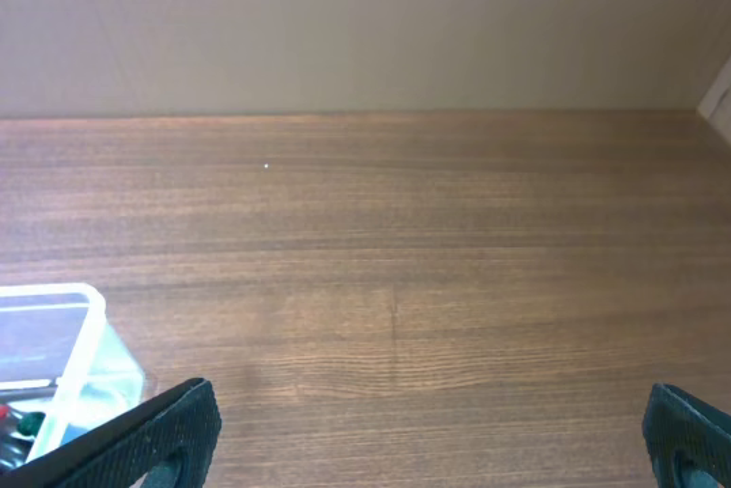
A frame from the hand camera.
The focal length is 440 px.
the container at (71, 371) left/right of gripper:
Left
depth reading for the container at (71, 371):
23.1 centimetres
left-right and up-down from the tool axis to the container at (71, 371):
Left by 19.1 centimetres, then down by 8.7 centimetres
